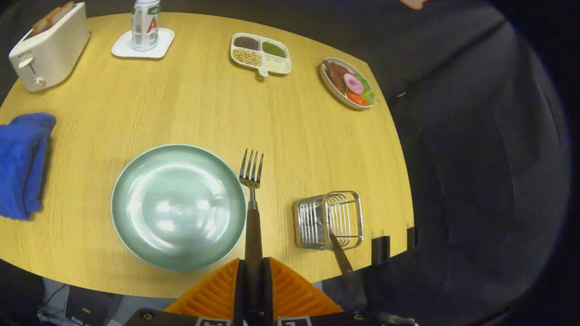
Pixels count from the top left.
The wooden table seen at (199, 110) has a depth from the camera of 36.5 centimetres.
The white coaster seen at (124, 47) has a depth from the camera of 31.4 centimetres.
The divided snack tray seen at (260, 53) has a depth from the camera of 48.5 centimetres.
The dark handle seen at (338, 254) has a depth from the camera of 25.0 centimetres.
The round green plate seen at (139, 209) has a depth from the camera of 25.0 centimetres.
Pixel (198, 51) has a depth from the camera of 41.3 centimetres.
